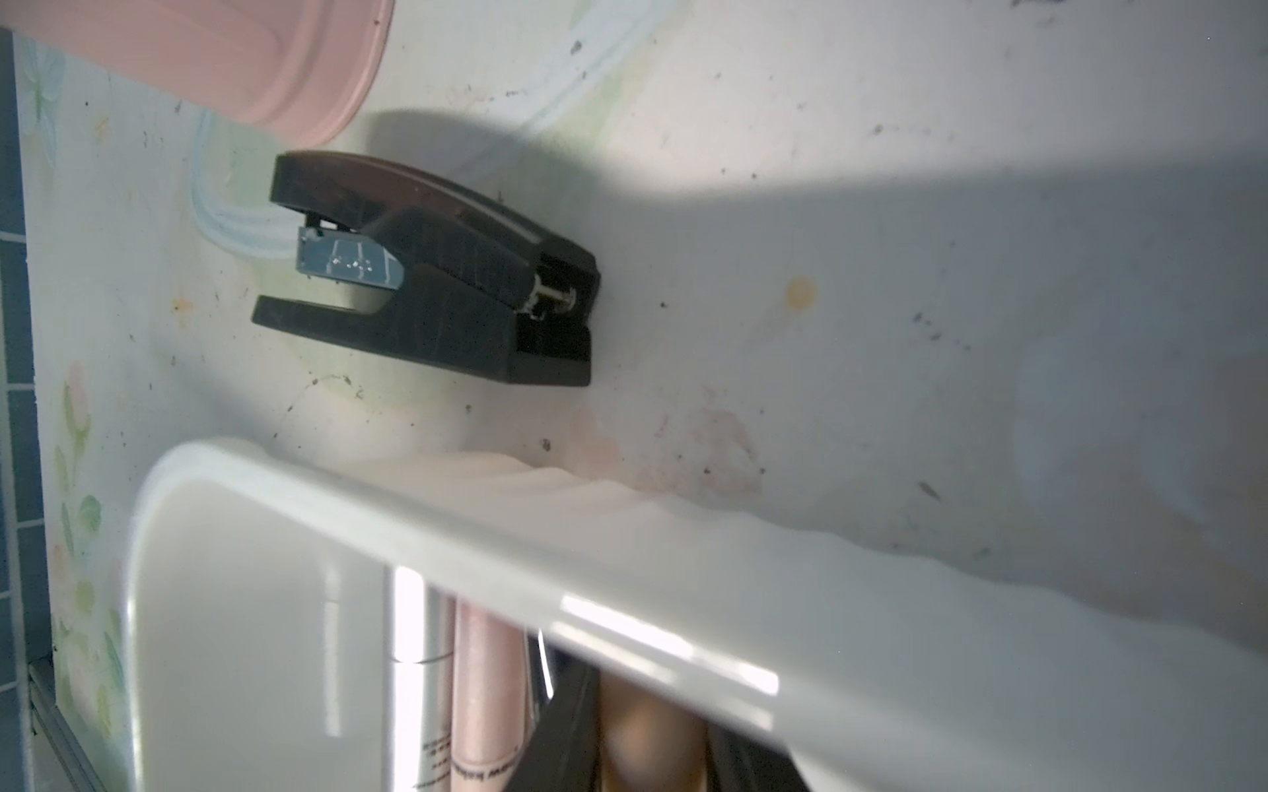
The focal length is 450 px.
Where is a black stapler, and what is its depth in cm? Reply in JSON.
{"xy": [495, 287], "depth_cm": 9.6}
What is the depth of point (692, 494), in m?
0.10
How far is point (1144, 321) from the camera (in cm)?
6.9
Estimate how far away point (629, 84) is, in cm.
10.6
